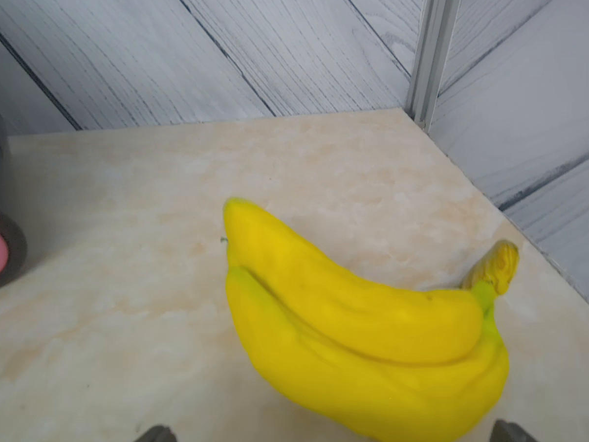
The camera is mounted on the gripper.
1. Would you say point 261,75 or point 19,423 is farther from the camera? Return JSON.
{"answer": "point 261,75"}
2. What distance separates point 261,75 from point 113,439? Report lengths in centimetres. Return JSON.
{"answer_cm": 35.3}
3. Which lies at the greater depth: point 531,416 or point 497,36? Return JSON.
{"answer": "point 497,36"}
